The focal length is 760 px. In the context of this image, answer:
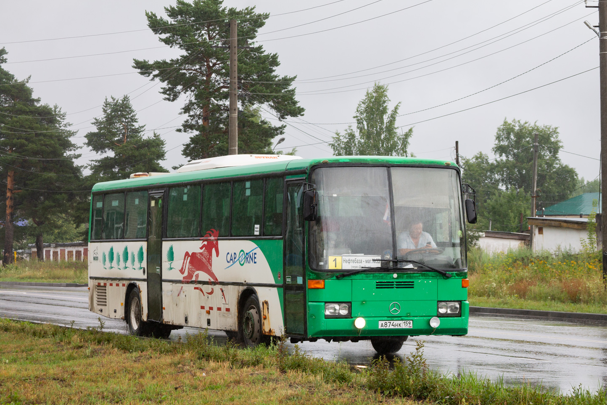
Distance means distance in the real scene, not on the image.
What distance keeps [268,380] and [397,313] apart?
2.93 metres

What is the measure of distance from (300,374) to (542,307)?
45.8ft

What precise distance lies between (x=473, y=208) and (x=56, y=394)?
6418mm

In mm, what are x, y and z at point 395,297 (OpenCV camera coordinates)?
(1326, 1359, 10886)

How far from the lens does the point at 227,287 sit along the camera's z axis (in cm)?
1327

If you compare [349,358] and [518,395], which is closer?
[518,395]

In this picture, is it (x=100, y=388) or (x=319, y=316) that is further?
(x=319, y=316)

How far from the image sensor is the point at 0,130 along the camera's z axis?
67824mm

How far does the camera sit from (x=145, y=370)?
944 centimetres

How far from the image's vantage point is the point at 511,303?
894 inches

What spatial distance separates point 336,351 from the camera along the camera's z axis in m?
13.1

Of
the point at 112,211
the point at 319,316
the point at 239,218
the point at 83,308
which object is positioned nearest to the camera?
the point at 319,316

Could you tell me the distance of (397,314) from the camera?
35.8 feet

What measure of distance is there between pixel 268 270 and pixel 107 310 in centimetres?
696

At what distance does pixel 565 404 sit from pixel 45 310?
19.2 meters

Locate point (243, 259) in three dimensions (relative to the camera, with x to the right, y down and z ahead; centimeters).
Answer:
(-102, 97, 1289)

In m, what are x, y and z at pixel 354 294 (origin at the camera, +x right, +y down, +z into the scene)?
(0.73, 1.31, 10.75)

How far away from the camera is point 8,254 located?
215ft

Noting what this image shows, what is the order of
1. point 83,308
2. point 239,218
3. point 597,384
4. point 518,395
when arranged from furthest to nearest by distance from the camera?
point 83,308 → point 239,218 → point 597,384 → point 518,395

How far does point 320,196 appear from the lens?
36.3 feet

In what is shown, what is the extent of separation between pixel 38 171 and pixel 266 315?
59151mm

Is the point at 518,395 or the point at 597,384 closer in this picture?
the point at 518,395

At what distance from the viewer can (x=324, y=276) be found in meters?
10.7
